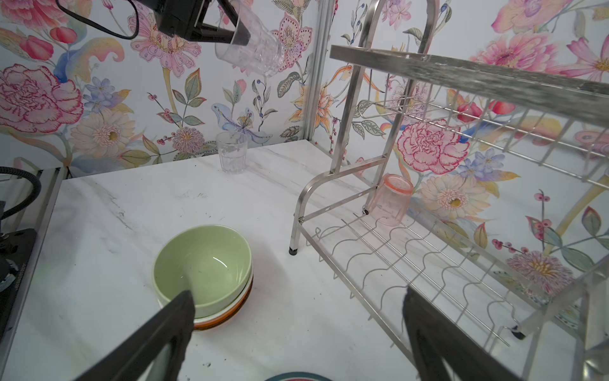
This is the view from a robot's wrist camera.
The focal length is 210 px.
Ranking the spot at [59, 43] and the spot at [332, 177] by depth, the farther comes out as the spot at [59, 43].
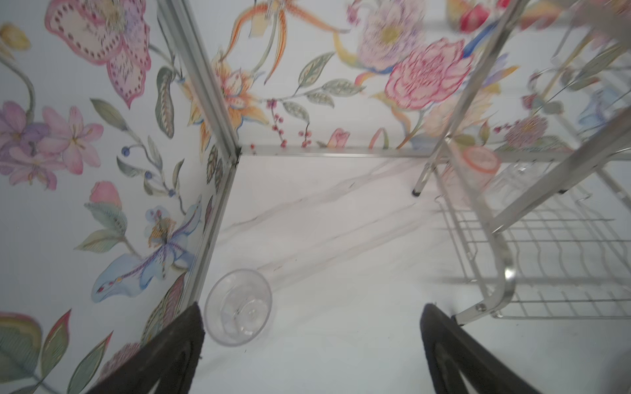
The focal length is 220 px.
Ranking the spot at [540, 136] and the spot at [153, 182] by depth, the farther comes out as the spot at [540, 136].
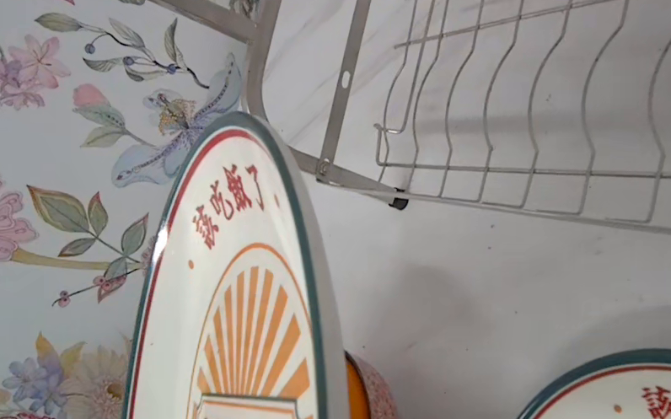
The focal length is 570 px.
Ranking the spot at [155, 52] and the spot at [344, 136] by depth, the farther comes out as the spot at [155, 52].
